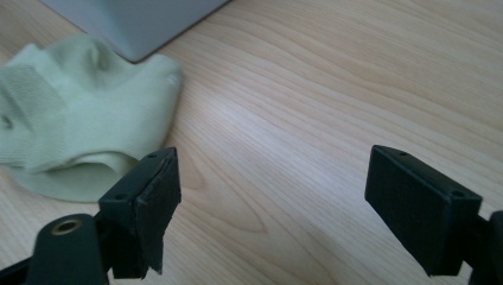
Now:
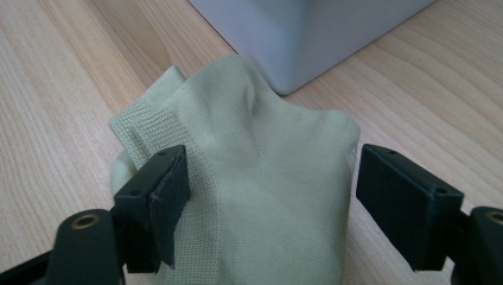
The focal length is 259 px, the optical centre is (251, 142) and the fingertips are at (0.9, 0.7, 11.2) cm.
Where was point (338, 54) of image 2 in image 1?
[169, 26]
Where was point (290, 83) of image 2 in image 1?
[135, 51]
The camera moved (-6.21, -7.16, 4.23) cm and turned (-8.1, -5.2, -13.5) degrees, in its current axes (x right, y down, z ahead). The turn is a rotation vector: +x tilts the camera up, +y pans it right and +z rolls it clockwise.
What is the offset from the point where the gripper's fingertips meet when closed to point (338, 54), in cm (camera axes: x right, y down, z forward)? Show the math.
Match in image 1: (169, 26)
Lens distortion: small
Corrected for the turn = (169, 26) rotated by (8.1, 5.2, 13.5) degrees = (224, -33)
Parallax in x = 224 - 338 = -114 px
Pixels from centre = 224 - 251 = -27 px
Depth = (focal length × move right - pixels from centre × move ahead) / parallax = (259 × (-6.21) - (-27) × 4.23) / (-114) = (-1608.39 - (-114.21)) / (-114) = -1494.18 / (-114) = 13.1 cm
Right of the camera = (x - centre x) × depth / focal length = (338 - 251) × 13.1 / 259 = 4.4 cm
Down from the camera = (y - centre y) × depth / focal length = (54 - 142) × 13.1 / 259 = -4.5 cm
Offset = (right, down, depth) - fingertips = (4.4, -4.5, 13.1) - (0.9, 0.7, 11.2) = (3.5, -5.2, 1.9) cm
Is that point where the fingertips would close? no
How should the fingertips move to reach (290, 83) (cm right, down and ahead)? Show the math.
Match in image 1: (135, 51)
Lens distortion: small
Corrected for the turn = (135, 51) rotated by (8.1, 5.2, 13.5) degrees = (184, -12)
Parallax in x = 184 - 290 = -106 px
Pixels from centre = 184 - 251 = -67 px
Depth = (focal length × move right - pixels from centre × move ahead) / parallax = (259 × (-6.21) - (-67) × 4.23) / (-106) = (-1608.39 - (-283.41)) / (-106) = -1324.98 / (-106) = 12.5 cm
Right of the camera = (x - centre x) × depth / focal length = (290 - 251) × 12.5 / 259 = 1.9 cm
Down from the camera = (y - centre y) × depth / focal length = (83 - 142) × 12.5 / 259 = -2.8 cm
Offset = (right, down, depth) - fingertips = (1.9, -2.8, 12.5) - (0.9, 0.7, 11.2) = (1.0, -3.5, 1.3) cm
Is that point where the fingertips would close? no
